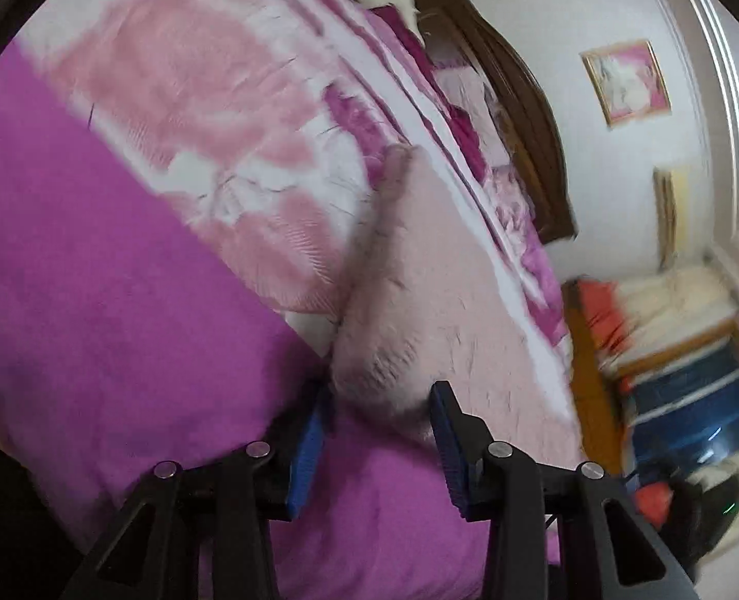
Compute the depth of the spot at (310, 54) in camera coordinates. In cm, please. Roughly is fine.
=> 16
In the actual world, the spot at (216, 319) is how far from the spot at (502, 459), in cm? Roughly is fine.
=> 8
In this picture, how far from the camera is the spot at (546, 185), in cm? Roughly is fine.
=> 186
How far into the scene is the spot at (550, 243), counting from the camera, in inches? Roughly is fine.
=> 87
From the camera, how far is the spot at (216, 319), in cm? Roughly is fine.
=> 7
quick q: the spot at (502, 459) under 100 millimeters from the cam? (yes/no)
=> yes
